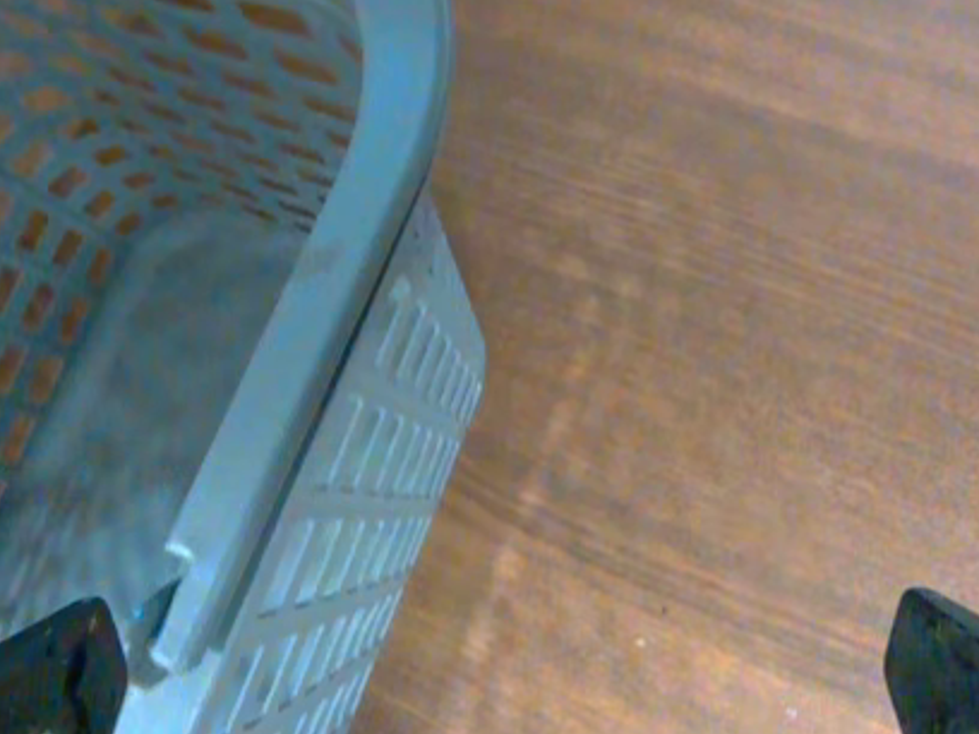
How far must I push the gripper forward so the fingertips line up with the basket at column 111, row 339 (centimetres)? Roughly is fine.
33 centimetres
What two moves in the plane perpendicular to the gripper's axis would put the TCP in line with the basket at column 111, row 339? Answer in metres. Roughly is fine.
left: 0.23 metres / down: 0.11 metres
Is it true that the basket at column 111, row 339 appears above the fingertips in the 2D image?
yes
